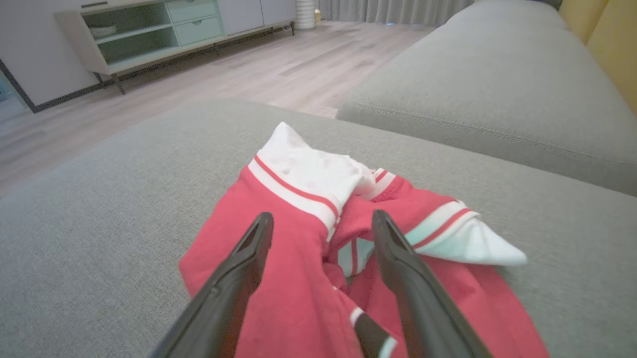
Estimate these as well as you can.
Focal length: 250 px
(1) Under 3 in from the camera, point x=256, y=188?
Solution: No
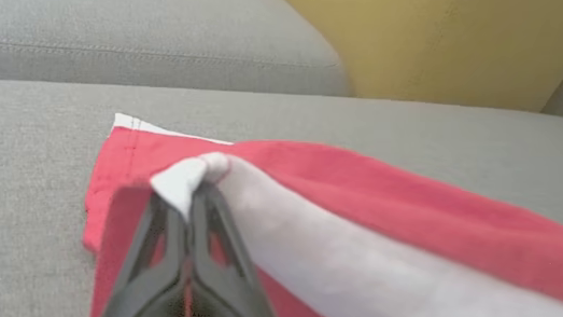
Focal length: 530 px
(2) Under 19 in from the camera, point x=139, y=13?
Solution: No
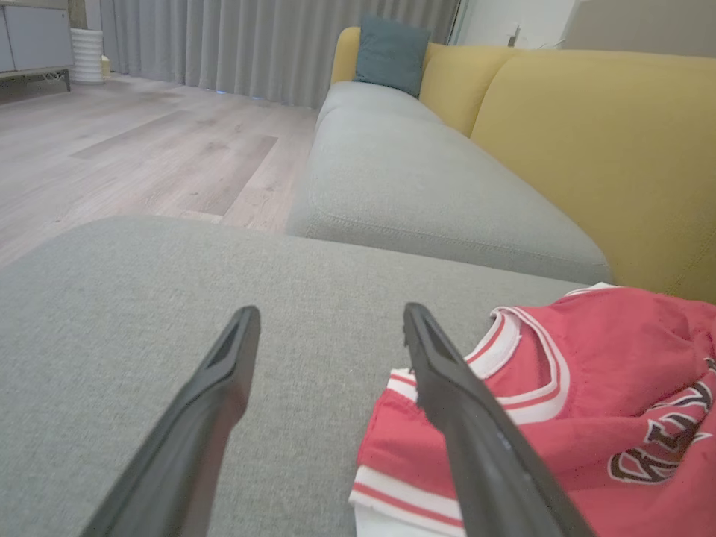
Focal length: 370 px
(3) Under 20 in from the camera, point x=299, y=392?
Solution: Yes
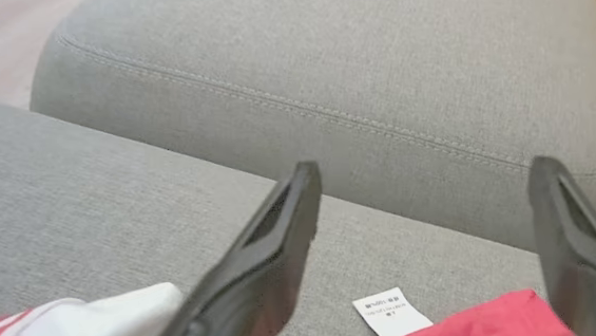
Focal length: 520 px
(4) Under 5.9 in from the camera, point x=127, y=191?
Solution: No
